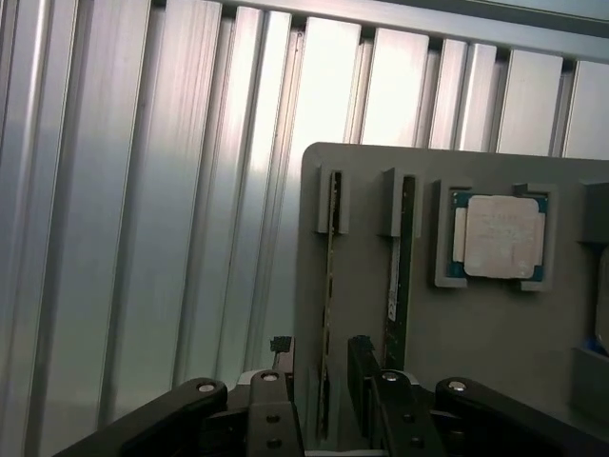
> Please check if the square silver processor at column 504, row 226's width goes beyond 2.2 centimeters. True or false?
true
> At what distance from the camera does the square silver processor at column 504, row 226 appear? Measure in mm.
The depth of the square silver processor at column 504, row 226 is 195 millimeters.
